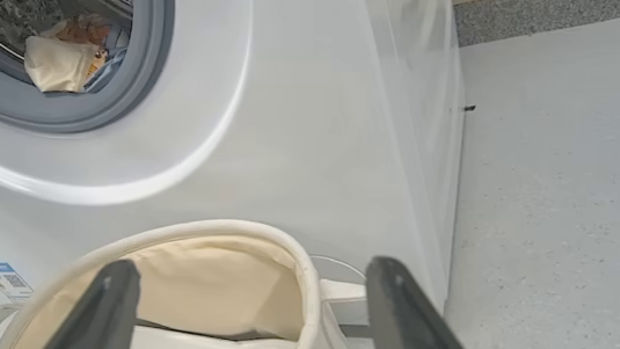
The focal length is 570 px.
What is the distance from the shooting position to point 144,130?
526 millimetres

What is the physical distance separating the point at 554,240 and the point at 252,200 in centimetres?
36.8

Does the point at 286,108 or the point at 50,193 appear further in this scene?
the point at 50,193

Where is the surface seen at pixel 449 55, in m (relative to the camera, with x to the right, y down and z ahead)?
(0.167, -0.146, 0.729)

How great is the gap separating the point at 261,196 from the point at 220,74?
12.0 cm

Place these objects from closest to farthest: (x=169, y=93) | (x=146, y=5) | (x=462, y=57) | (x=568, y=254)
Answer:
(x=146, y=5)
(x=169, y=93)
(x=568, y=254)
(x=462, y=57)

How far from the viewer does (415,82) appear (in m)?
0.515

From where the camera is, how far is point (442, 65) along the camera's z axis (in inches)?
26.90

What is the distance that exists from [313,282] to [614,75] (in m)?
0.687

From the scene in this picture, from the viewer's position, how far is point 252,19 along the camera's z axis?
0.404 meters

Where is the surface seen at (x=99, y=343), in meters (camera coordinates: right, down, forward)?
(-0.032, 0.025, 0.082)

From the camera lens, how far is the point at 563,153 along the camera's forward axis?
0.792m

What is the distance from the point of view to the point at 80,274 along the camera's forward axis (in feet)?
1.807

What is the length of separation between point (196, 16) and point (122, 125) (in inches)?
6.09

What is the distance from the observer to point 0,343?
1.542 ft

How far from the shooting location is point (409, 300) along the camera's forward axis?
0.310 ft

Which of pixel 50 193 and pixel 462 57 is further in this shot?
pixel 462 57

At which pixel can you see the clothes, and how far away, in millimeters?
(67,55), 569 millimeters
